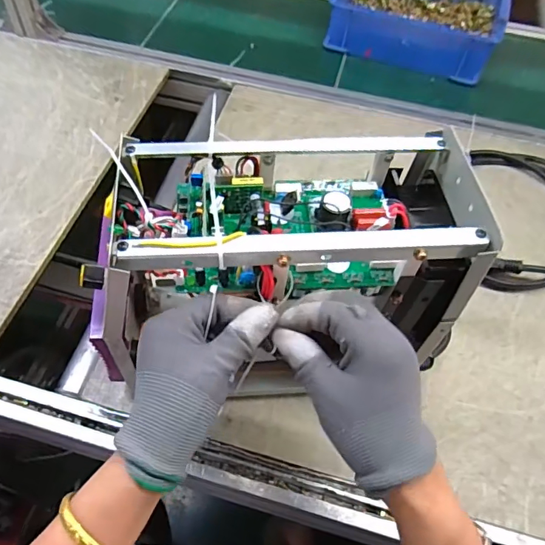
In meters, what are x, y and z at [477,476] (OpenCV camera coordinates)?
(0.209, 0.209, 0.468)

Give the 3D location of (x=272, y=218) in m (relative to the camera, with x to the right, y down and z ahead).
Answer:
(-0.001, -0.043, 0.393)

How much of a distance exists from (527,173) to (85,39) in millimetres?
795

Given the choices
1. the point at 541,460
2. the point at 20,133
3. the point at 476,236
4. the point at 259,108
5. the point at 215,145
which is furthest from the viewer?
the point at 259,108

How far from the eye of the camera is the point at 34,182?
65.3 centimetres

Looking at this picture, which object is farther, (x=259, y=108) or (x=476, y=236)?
(x=259, y=108)

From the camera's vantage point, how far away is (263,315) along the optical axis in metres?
0.328

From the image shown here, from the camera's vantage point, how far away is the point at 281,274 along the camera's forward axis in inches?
13.45

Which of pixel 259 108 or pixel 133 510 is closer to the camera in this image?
pixel 133 510

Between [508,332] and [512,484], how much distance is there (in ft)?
0.601

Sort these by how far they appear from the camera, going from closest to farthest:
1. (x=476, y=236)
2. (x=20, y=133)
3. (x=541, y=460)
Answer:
(x=476, y=236) → (x=541, y=460) → (x=20, y=133)

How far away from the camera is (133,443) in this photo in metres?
0.283

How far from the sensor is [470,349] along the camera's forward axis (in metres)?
0.557

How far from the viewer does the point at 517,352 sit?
1.839ft

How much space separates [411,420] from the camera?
30.1 cm

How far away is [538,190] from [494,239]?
1.509ft

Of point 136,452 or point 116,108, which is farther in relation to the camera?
point 116,108

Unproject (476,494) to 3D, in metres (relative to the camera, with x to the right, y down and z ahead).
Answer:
(0.203, 0.223, 0.457)

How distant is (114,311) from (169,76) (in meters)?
0.619

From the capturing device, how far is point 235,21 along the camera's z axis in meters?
0.948

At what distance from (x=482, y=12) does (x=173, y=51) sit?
0.564m

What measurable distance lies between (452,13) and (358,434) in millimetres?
891

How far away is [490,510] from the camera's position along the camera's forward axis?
0.449 m
